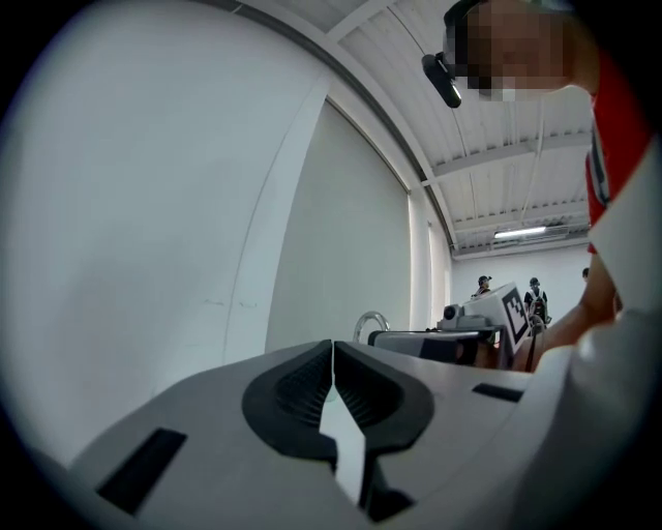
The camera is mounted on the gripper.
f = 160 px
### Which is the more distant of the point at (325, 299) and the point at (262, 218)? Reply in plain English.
It's the point at (325, 299).

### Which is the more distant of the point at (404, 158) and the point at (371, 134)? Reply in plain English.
It's the point at (404, 158).

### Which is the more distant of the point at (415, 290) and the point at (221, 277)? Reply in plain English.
It's the point at (415, 290).

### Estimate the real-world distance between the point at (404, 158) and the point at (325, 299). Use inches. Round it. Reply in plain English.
My estimate is 68 inches.

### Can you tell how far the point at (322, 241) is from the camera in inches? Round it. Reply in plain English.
Estimated at 29 inches.

